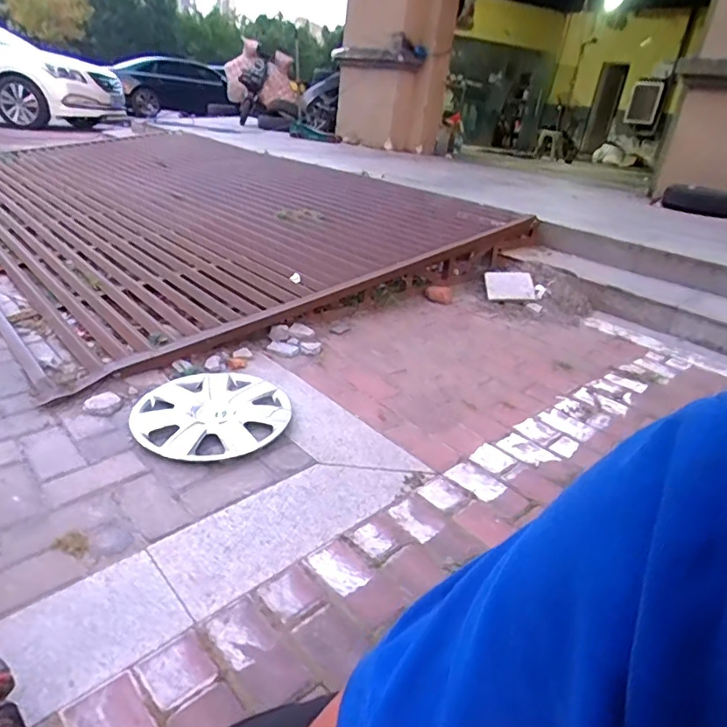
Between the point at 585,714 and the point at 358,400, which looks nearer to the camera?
the point at 585,714

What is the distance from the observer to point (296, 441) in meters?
1.27

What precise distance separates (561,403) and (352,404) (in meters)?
0.65

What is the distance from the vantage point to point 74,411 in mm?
1296

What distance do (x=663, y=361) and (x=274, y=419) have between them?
61.12 inches

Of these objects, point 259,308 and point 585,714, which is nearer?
point 585,714

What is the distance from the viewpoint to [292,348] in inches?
65.61

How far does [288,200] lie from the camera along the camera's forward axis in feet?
9.05

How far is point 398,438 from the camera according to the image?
4.397 ft

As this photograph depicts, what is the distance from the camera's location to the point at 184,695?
2.407ft

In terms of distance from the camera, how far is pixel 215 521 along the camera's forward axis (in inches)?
40.44

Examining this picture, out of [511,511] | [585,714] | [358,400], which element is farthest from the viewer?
[358,400]

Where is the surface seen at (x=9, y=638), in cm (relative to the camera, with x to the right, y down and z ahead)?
(-53.7, 41.6, 79.5)

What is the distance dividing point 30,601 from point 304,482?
526 mm

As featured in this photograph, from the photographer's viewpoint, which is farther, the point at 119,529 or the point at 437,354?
the point at 437,354

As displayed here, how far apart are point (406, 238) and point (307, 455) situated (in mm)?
1414

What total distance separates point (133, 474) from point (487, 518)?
75.8cm

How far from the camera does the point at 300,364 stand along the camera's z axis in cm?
160.6

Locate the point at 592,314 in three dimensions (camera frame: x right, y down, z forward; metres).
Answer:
(1.026, -0.218, 2.351)

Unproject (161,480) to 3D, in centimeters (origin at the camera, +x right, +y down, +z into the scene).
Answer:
(-42.8, 24.8, 111.2)

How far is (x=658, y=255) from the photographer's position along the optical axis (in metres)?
2.48

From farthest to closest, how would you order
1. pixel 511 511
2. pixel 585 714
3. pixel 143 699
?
pixel 511 511
pixel 143 699
pixel 585 714

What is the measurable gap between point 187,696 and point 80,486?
0.53m
